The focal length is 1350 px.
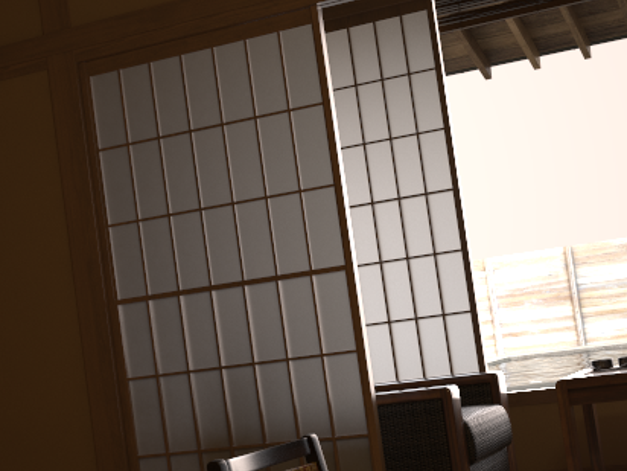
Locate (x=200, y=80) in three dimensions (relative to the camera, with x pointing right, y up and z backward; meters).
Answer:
(-0.75, 1.02, -8.86)

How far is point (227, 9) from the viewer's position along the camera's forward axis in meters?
4.92

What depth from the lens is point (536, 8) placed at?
20.7ft

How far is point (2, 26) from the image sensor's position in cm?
528

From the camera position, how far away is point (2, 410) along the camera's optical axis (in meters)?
5.25

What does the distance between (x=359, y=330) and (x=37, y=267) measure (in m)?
1.33

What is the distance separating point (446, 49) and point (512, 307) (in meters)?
4.93

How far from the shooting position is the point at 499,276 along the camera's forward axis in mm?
12468

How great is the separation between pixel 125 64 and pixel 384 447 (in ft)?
5.71

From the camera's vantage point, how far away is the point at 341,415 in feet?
25.3

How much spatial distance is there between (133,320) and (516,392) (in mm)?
3336

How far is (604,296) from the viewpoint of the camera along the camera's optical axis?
1215 cm

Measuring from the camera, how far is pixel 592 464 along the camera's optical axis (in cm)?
546

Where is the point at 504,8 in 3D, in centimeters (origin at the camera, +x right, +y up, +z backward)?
(88, 105, -637)

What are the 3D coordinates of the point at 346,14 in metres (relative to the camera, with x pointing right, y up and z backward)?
(0.15, 1.06, -6.55)

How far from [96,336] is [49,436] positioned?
45cm

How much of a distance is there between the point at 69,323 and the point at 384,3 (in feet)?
7.67

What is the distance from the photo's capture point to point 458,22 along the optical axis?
253 inches
